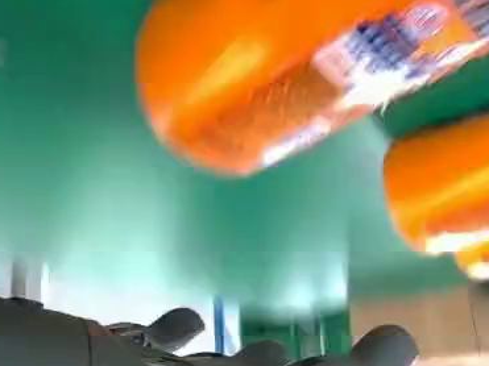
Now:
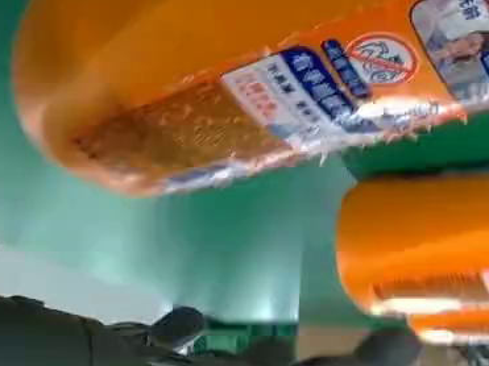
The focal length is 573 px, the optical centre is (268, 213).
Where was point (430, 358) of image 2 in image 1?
[478, 309]
